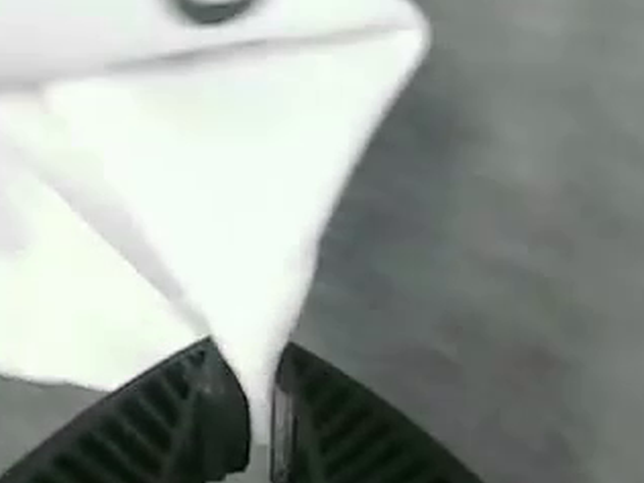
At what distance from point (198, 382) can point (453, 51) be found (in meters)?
0.125

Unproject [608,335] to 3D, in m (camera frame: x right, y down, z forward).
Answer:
(0.076, 0.025, 0.246)

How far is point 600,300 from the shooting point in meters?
0.243

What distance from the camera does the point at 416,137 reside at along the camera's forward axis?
220 mm

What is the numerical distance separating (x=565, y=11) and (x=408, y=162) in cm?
5.5

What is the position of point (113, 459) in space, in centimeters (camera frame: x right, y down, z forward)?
(-2.4, 2.5, 10.5)

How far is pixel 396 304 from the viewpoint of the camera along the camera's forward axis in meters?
0.226

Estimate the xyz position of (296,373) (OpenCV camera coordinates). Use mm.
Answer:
(-3, 18, 125)

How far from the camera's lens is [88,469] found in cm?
10.3

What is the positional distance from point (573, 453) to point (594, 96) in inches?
3.73

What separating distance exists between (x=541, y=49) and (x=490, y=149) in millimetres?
28

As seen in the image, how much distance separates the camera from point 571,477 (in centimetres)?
24.9

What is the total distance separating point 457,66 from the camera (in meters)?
0.220

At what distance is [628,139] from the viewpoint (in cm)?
23.8

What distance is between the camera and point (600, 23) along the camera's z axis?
23.0 centimetres

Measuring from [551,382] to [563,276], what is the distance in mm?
28

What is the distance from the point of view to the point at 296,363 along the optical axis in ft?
0.420
